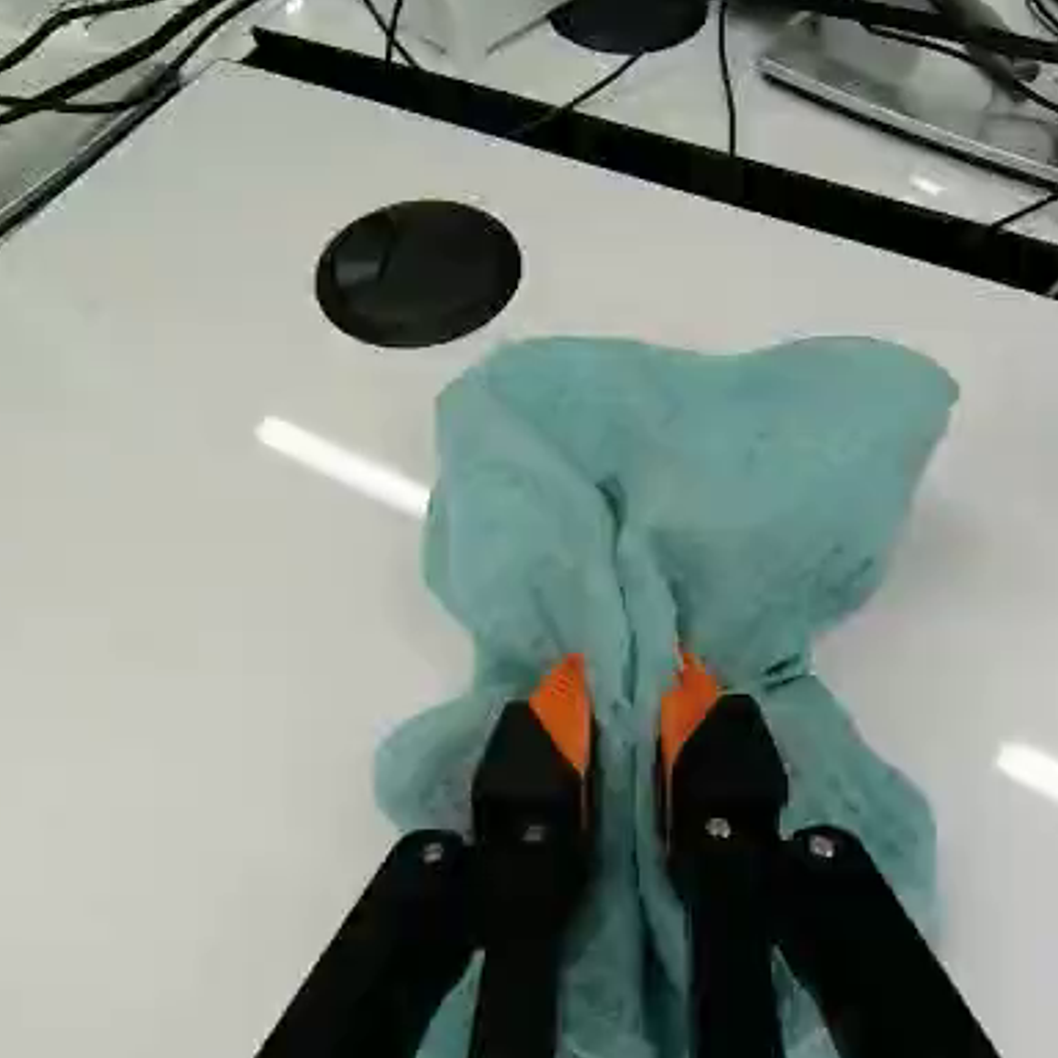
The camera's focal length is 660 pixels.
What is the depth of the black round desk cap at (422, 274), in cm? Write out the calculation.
Physical size ~ 8.9 cm
Opposite edges: (318, 274), (519, 274)
Size in the image = 519 - 318 = 201 px
Distance = focal length * physical size / size in the image = 660 * 8.9 / 201 = 29.2 cm
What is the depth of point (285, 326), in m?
0.28
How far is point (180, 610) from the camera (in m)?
0.22
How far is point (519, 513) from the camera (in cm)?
16.3
